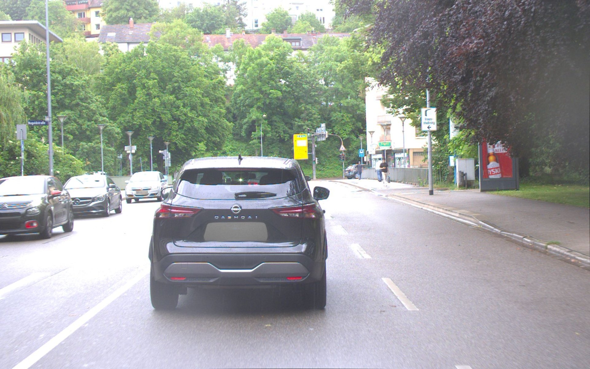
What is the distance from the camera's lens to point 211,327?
10.0 meters

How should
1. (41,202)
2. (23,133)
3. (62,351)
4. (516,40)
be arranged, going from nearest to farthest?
(62,351)
(516,40)
(41,202)
(23,133)

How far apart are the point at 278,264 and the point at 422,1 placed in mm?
22203

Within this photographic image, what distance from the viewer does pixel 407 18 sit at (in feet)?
101

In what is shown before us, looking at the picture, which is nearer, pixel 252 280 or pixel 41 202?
pixel 252 280

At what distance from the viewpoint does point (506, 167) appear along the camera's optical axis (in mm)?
41166

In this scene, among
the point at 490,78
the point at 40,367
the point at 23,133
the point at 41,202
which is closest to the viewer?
the point at 40,367

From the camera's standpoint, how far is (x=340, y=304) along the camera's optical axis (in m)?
11.6

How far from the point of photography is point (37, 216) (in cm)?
2416

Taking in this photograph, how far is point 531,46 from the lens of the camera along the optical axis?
21066mm

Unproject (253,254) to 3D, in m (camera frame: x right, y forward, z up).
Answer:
(-0.37, 10.03, -0.70)

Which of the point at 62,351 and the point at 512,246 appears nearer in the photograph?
the point at 62,351

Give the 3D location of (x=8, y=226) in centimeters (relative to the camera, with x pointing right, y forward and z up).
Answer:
(-655, 2420, -105)

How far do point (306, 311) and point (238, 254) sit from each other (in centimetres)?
90

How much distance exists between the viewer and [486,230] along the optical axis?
23.3 m

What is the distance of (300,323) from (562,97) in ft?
58.0

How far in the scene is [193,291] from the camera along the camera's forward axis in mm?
9977

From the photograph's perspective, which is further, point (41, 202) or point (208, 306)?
point (41, 202)

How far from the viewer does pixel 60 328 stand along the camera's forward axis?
9.96m

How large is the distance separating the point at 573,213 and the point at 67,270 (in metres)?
13.8

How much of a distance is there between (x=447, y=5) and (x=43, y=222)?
11.1 meters

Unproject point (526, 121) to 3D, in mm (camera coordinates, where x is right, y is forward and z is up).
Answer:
(7950, 35810, 1988)

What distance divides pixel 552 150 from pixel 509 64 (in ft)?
74.6
